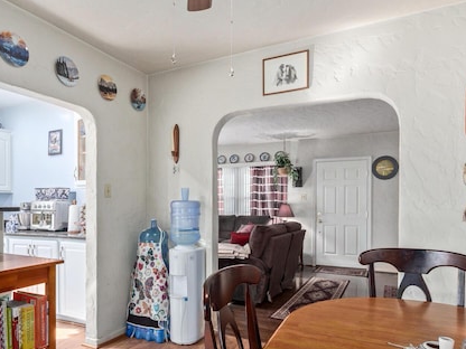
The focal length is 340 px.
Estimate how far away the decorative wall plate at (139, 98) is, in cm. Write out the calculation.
Edges: (138, 88), (138, 111)
Physical size ≈ 22.2 cm
Size in pixels = 111 - 88 = 23 px
Depth = focal length × physical size / size in pixels = 340 × 22.2 / 23 = 328.2 cm
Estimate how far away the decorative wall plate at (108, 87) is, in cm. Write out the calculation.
Edges: (107, 75), (107, 100)
Physical size ≈ 22.1 cm
Size in pixels = 100 - 75 = 25 px
Depth = focal length × physical size / size in pixels = 340 × 22.1 / 25 = 300.6 cm
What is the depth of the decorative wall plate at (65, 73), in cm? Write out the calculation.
Edges: (66, 56), (66, 86)
Physical size ≈ 22.5 cm
Size in pixels = 86 - 56 = 30 px
Depth = focal length × physical size / size in pixels = 340 × 22.5 / 30 = 255.0 cm
